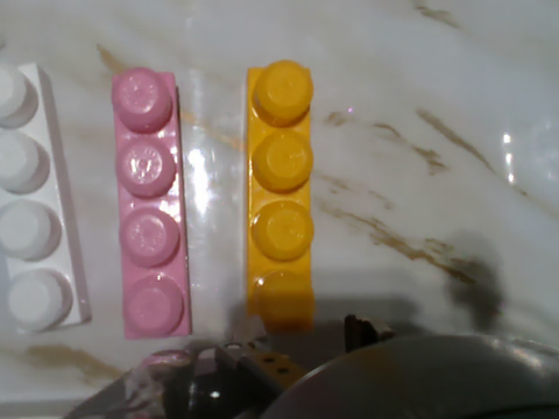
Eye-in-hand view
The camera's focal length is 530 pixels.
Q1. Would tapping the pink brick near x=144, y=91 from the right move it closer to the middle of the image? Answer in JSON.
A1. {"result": "no"}

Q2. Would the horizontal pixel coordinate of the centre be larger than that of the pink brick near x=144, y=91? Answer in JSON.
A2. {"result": "yes"}

